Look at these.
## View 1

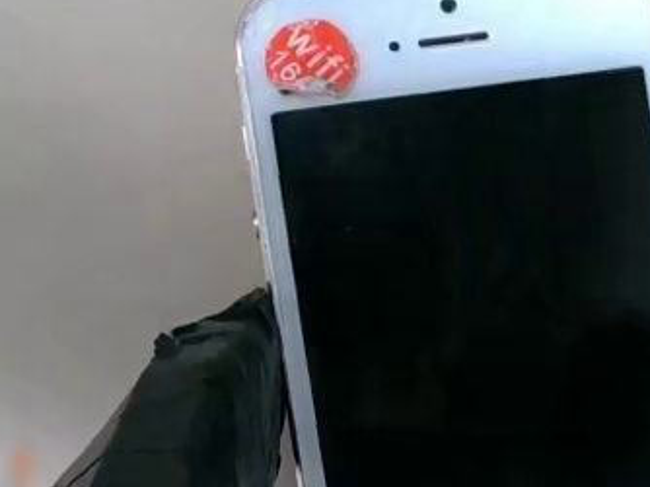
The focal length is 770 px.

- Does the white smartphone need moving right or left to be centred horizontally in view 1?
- left
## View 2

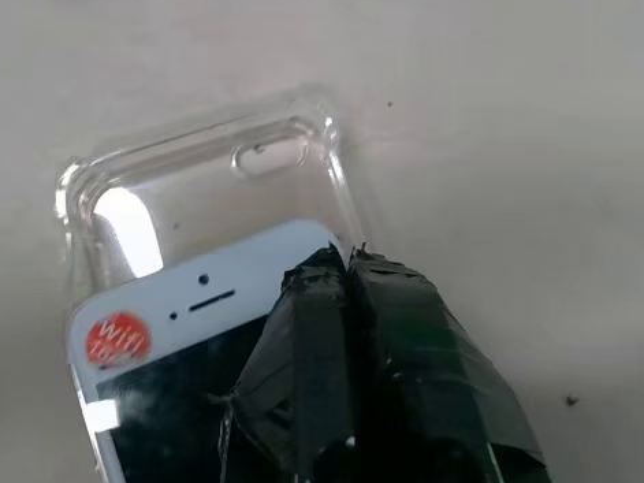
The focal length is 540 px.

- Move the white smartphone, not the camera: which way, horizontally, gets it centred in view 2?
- right
